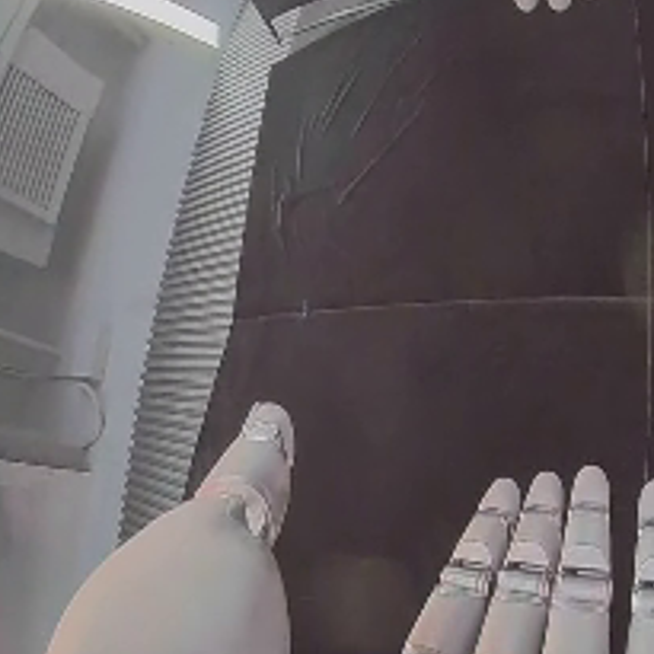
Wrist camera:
Q1. Estimate the true distance between point (247, 65) and point (87, 390).
a) 197cm
b) 348cm
c) 63cm
d) 111cm
A1. d

Q2. Estimate the true distance between point (502, 346) and point (486, 371).
a) 2cm
b) 5cm
A2. b

Q3. Estimate the true distance between point (138, 266) and point (432, 116).
a) 114cm
b) 250cm
A3. a

Q4. Distance of point (432, 116) from the lens?
a) 40cm
b) 61cm
c) 94cm
A4. c

Q5. What's the camera's distance to point (247, 65)?
a) 262cm
b) 149cm
c) 462cm
A5. b

Q6. What is the depth value of point (486, 371)?
a) 349cm
b) 72cm
c) 765cm
d) 159cm
A6. b

